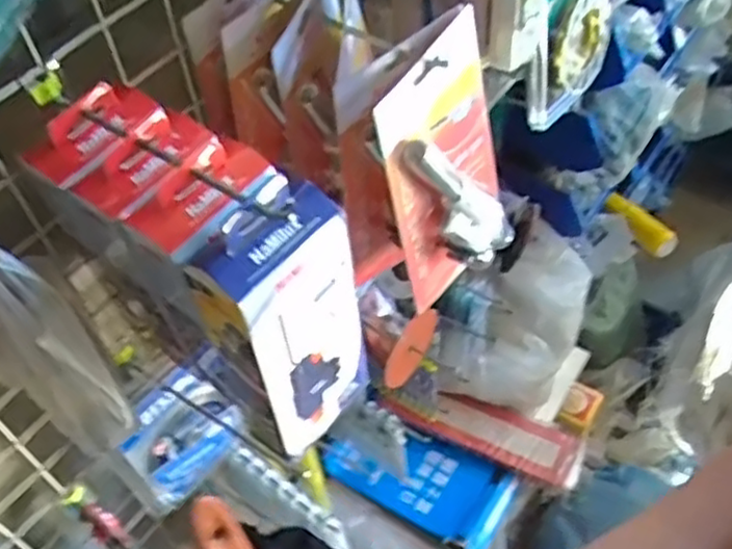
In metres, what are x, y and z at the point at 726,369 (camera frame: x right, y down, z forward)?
(0.610, 0.161, 1.241)

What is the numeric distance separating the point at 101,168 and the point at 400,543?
0.809 m

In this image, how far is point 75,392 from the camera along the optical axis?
46.0 centimetres

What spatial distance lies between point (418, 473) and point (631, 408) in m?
0.523

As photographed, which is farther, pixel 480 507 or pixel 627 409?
pixel 627 409

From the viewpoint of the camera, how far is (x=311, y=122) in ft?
1.787

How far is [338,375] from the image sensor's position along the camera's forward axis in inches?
20.85

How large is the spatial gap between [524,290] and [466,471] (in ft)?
0.948

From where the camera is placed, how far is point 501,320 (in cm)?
113.5

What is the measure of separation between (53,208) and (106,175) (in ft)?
0.293

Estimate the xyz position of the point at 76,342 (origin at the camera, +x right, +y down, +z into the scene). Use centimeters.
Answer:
(-17.4, 4.1, 44.4)

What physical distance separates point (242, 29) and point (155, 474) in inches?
16.18

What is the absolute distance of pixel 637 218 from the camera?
120.3cm

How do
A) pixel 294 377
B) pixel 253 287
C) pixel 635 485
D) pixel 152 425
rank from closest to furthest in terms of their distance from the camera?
pixel 253 287, pixel 294 377, pixel 152 425, pixel 635 485

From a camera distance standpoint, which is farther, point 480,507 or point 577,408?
point 577,408

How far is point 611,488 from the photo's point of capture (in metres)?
1.236

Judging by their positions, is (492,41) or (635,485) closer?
(492,41)

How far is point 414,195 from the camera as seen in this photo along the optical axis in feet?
1.750

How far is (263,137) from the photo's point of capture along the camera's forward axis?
57.5 cm

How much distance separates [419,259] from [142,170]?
220 mm

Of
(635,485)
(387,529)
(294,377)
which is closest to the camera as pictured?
(294,377)

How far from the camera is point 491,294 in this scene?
1057 millimetres

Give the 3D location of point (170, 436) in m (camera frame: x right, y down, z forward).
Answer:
(-0.180, 0.148, 0.679)
